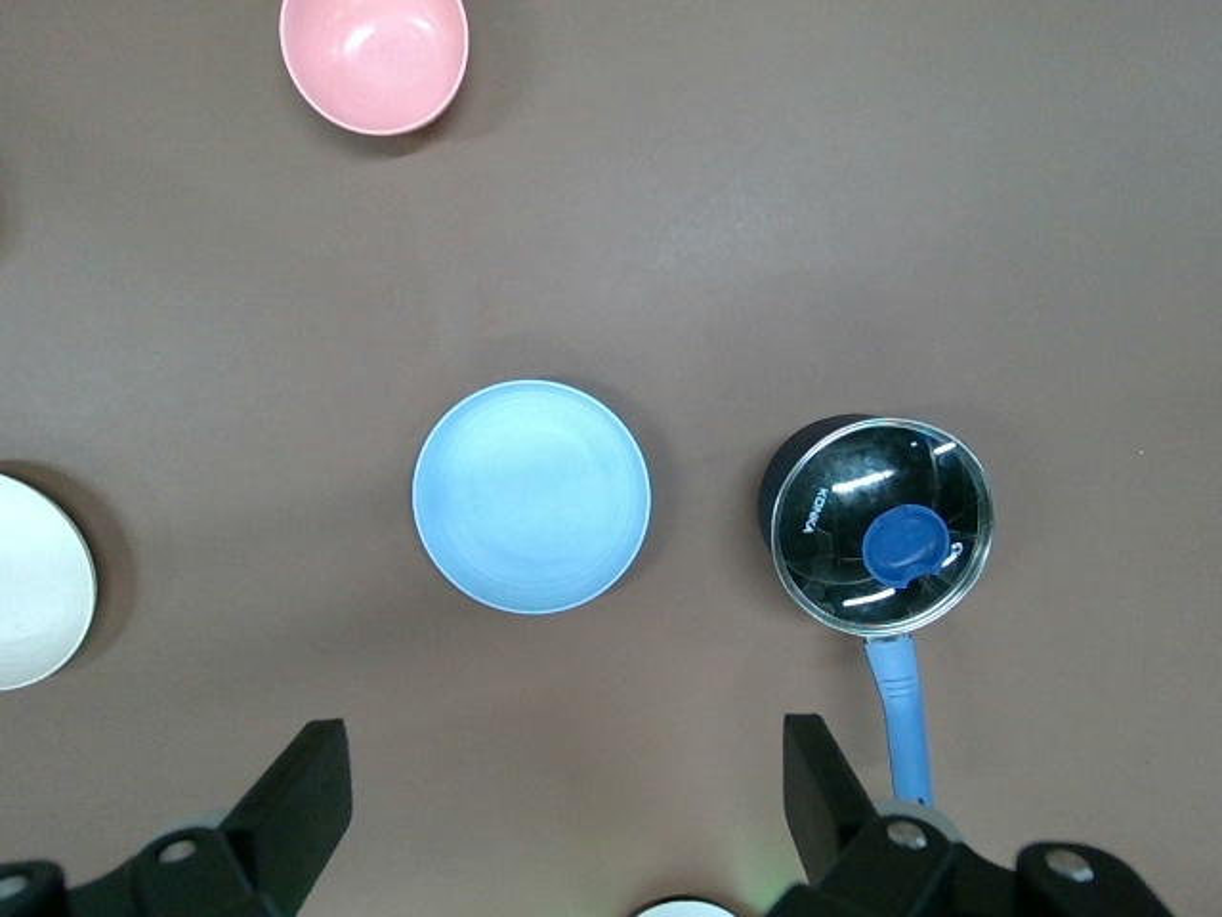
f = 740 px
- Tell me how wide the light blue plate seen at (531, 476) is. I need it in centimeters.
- I'd say 20 cm.
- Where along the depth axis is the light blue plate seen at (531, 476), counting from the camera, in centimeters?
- About 64 cm from the camera.
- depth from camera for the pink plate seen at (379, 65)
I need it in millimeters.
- Depth: 575 mm.
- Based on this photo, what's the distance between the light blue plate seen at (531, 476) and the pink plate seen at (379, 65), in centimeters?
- ~35 cm
